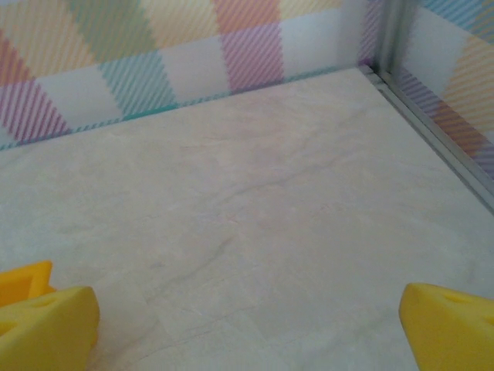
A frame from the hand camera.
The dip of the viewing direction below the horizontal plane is 48°.
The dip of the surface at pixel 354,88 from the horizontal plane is 0°.
